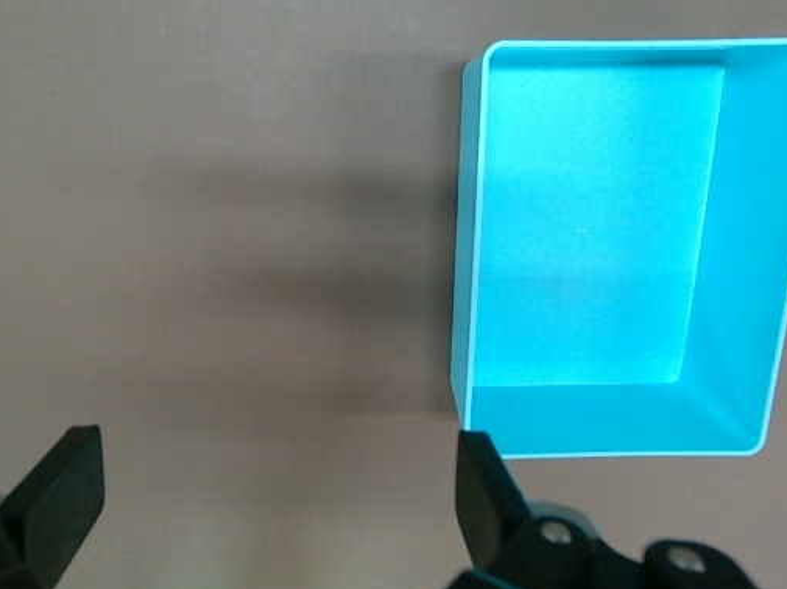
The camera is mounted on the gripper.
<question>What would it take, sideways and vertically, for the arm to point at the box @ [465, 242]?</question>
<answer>5.0 in right; 0.4 in up.</answer>
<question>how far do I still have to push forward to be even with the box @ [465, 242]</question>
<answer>~12.7 in.</answer>
